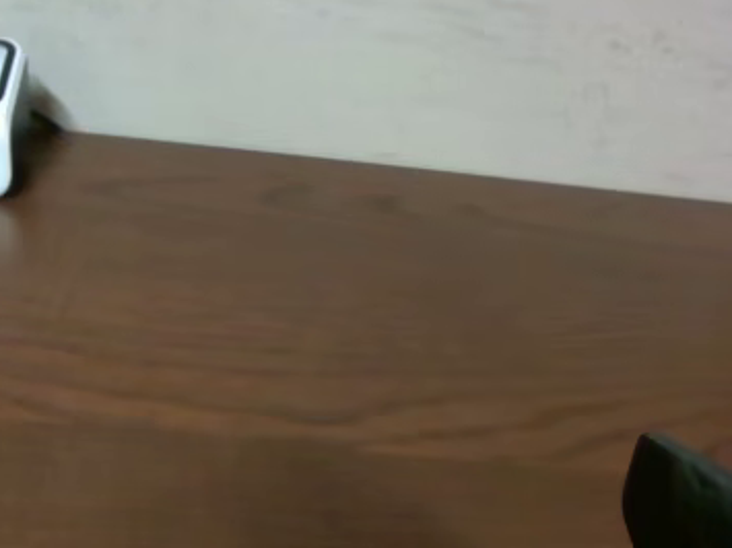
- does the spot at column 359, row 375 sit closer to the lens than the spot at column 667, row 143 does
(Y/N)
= Y
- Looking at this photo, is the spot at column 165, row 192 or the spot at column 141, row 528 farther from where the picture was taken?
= spot at column 165, row 192
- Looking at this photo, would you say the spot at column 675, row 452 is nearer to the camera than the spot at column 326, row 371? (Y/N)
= Y
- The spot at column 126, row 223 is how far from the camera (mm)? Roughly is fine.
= 462
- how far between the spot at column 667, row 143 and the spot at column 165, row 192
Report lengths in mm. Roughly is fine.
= 452
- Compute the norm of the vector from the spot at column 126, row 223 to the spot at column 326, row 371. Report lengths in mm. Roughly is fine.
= 197
